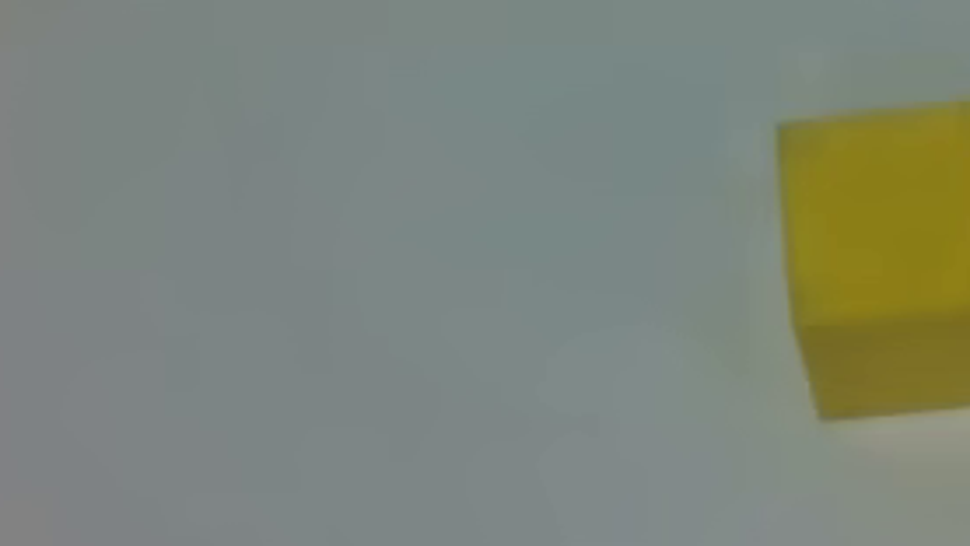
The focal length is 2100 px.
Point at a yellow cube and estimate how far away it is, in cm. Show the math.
Location: (905, 236)
Endpoints: (889, 114), (924, 406)
Size in the image = √((924 − 889)² + (406 − 114)²) = 294 px
Real size ≈ 4.9 cm
Depth = focal length × real size / size in the image = 2100 × 4.9 / 294 = 35.0 cm
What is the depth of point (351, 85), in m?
0.43
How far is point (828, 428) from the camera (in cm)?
36.3
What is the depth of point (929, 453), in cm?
35.7
